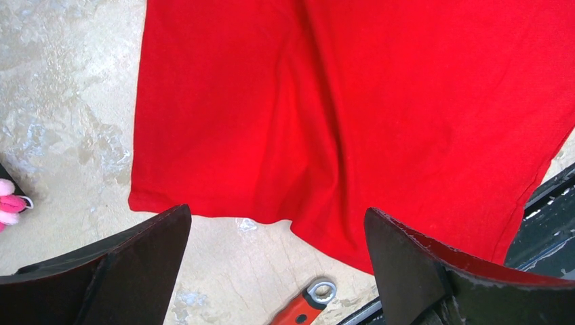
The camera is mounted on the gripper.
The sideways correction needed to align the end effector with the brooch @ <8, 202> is 23.2 cm to the left.
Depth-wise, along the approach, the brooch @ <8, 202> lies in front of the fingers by 5.8 cm.
